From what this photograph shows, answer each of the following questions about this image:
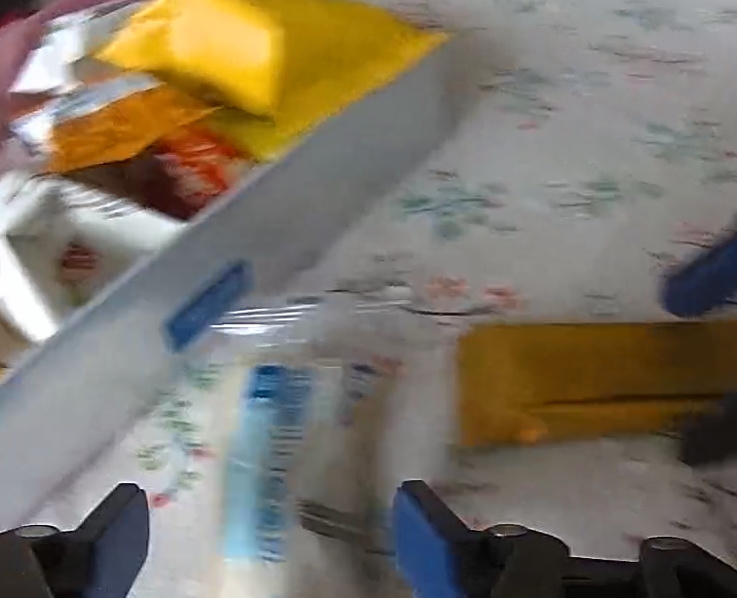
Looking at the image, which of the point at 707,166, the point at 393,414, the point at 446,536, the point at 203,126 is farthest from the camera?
the point at 707,166

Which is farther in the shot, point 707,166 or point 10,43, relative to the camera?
point 10,43

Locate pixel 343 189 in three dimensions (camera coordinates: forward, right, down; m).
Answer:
(0.236, -0.008, -0.036)

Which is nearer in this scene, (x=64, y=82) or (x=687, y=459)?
(x=687, y=459)

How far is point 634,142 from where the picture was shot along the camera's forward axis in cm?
27.6

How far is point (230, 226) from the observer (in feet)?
0.654

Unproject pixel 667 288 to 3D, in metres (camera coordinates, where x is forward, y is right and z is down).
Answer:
(0.194, 0.085, -0.003)

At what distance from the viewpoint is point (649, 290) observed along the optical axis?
222 mm

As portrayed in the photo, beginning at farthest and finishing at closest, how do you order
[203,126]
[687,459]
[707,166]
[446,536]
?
1. [707,166]
2. [203,126]
3. [687,459]
4. [446,536]

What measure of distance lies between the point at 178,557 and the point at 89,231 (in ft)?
0.318

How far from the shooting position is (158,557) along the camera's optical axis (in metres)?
0.174

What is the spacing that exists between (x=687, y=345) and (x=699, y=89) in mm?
169

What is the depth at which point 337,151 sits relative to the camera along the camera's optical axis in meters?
0.225

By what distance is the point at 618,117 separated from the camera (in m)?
0.289

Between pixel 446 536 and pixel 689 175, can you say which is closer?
pixel 446 536

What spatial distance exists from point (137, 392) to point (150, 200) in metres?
0.068

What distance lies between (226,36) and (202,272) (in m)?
0.085

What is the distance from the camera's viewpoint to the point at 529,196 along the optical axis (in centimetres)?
25.7

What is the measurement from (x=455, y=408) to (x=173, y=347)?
0.264 feet

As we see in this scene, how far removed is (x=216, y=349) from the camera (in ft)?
0.706

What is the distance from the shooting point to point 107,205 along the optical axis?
19.3 centimetres

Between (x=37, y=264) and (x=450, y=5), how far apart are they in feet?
0.901

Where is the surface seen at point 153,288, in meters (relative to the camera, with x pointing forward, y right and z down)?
(0.184, -0.056, -0.003)
